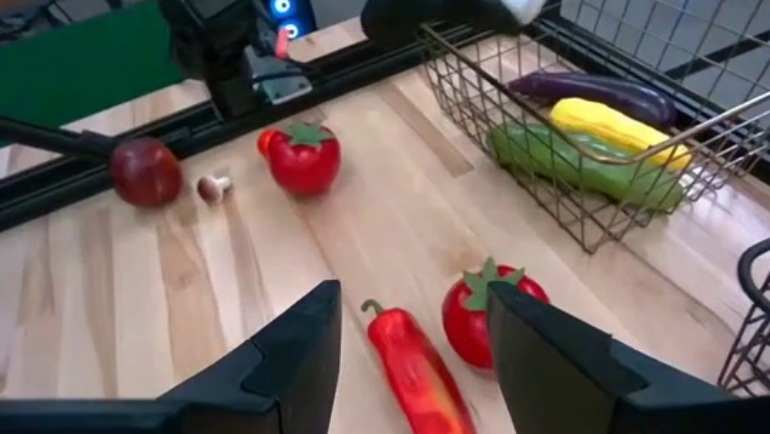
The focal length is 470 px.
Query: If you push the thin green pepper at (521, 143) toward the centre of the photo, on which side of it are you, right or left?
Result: right
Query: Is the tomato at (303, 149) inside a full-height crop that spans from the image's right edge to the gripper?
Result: no
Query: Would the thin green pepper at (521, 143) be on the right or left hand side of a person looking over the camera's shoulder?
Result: right
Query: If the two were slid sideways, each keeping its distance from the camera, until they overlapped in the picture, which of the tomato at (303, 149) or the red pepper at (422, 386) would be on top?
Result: the red pepper
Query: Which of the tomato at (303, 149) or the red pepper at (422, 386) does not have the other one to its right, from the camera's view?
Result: the red pepper
